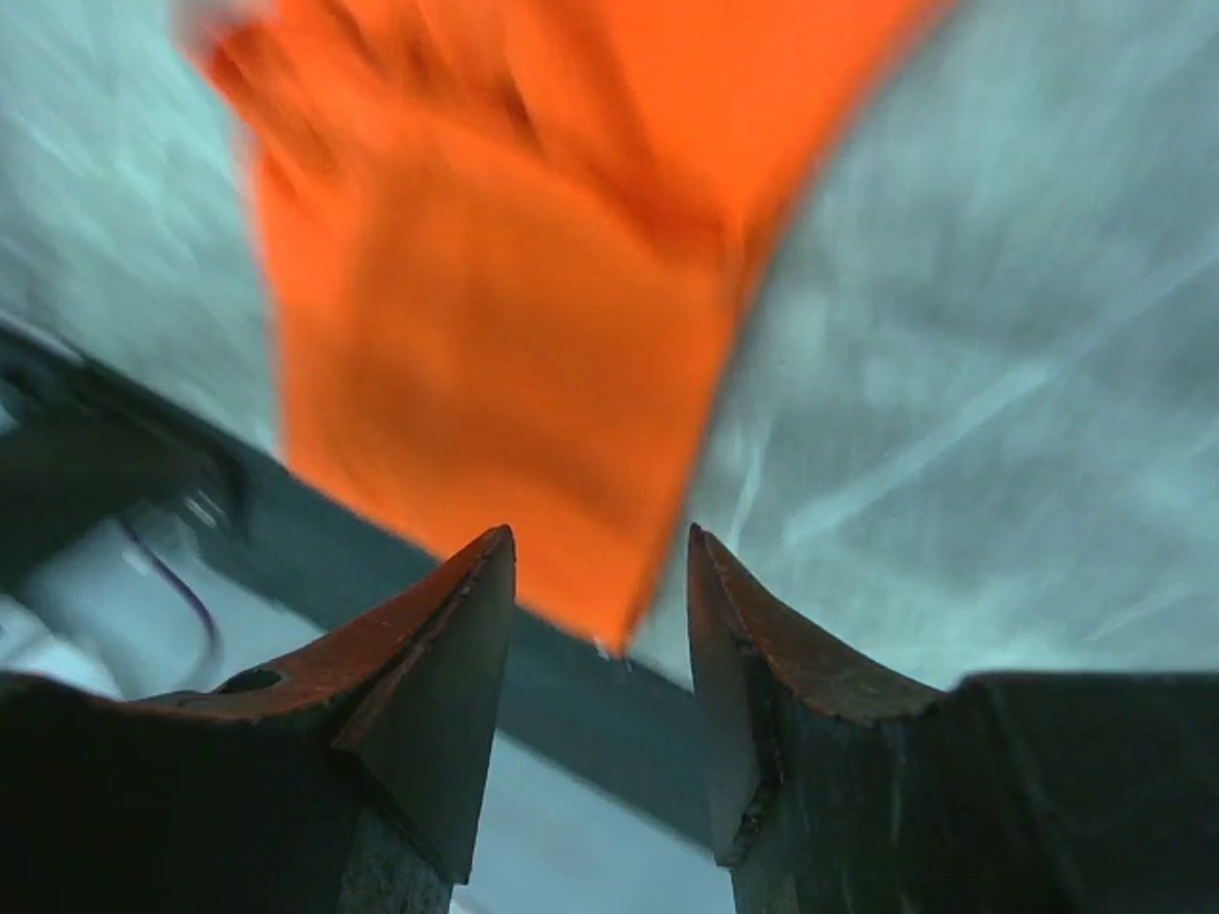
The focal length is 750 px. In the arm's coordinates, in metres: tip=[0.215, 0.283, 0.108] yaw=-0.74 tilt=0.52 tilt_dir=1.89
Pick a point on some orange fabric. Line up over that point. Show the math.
Orange fabric: pixel (522, 198)
Where the gripper would land: (756, 345)
Gap right in the image ≈ -0.066 m
Gap up in the image ≈ 0.038 m
Image right, in the arm's axes = (cos(yaw), sin(yaw)) = (cos(-0.74), sin(-0.74)) = (0.738, -0.674)
Image up, in the arm's axes = (-sin(yaw), cos(yaw)) = (0.674, 0.738)
Move = gap right × image right + gap up × image up = -0.066 × (0.738, -0.674) + 0.038 × (0.674, 0.738) = (-0.023, 0.073) m
Target = tip + move = (0.215, 0.283) + (-0.023, 0.073) = (0.192, 0.356) m
Distance to move = √((-0.023)² + 0.073²) = 0.077 m
Lined up already (within 0.02 m)? 0.077 ≥ 0.02, so no
